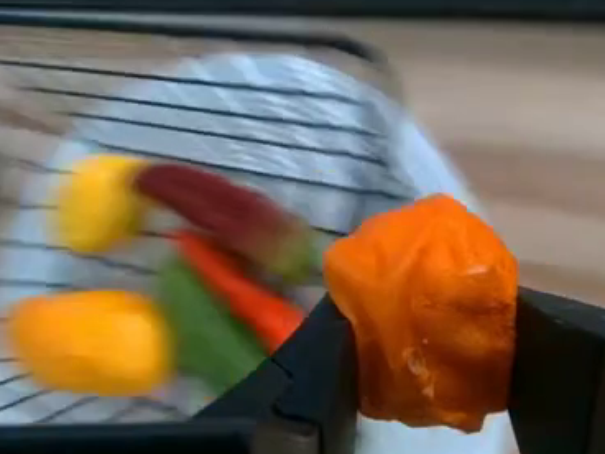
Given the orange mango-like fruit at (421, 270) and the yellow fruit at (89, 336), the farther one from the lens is the yellow fruit.
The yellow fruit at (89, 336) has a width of 5.6cm.
